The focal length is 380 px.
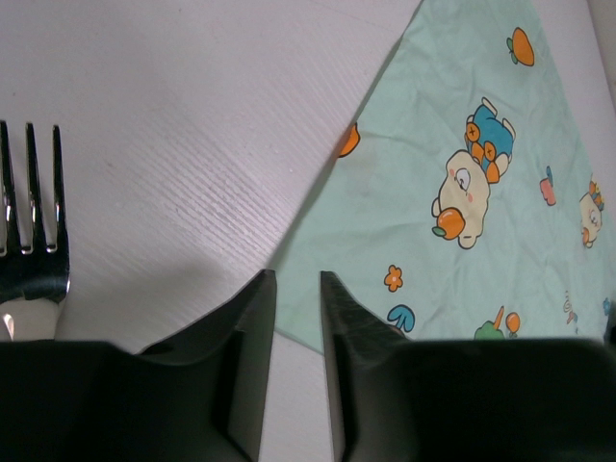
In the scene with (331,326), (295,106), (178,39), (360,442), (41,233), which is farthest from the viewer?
(295,106)

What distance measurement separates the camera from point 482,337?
31.1 centimetres

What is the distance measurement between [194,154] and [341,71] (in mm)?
98

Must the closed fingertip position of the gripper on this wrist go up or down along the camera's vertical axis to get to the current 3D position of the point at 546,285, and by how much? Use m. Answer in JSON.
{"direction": "down", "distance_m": 0.035}

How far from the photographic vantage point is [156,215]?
0.490 feet

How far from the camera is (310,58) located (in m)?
0.192

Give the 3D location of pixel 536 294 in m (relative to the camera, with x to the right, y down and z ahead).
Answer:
(0.226, 0.058, 0.373)

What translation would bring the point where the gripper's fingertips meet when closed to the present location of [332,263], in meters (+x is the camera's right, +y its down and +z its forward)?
(0.018, -0.002, 0.057)

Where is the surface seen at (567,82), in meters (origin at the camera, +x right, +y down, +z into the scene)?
(0.275, -0.165, 0.398)

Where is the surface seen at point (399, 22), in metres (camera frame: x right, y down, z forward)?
(0.056, -0.133, 0.233)

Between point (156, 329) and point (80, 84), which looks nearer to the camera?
point (80, 84)

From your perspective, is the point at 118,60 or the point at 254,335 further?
the point at 118,60

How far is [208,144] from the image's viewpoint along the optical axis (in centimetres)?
16.1

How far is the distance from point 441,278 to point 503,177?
117 mm

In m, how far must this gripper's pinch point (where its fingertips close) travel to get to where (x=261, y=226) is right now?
0.040

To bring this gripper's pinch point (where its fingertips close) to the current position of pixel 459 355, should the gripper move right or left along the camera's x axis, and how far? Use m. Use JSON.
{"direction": "right", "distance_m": 0.019}

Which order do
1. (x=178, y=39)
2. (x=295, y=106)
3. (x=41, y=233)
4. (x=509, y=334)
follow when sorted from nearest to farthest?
(x=41, y=233) → (x=178, y=39) → (x=295, y=106) → (x=509, y=334)

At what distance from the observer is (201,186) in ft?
0.525

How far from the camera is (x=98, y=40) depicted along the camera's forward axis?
0.134 metres

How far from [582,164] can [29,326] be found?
531mm

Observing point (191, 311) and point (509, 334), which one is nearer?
point (191, 311)

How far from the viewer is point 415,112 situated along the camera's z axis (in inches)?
9.60

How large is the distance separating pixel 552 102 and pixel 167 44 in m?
0.382

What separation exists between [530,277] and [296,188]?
28.8 centimetres

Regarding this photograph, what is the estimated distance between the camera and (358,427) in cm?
6.3

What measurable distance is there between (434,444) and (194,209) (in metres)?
0.144

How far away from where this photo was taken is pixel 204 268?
0.534ft
